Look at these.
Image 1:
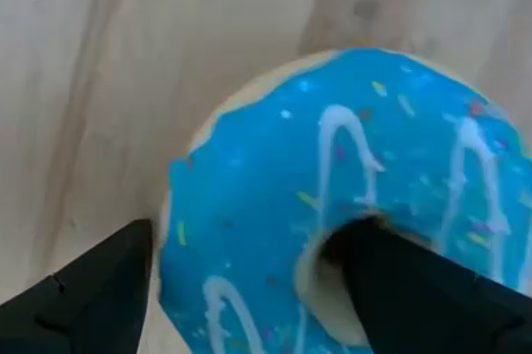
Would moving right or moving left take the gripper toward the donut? right
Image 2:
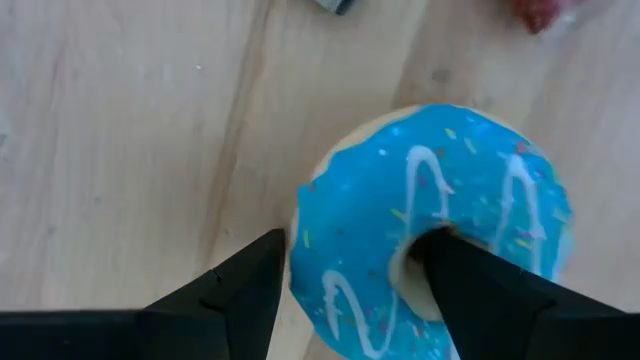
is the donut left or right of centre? right
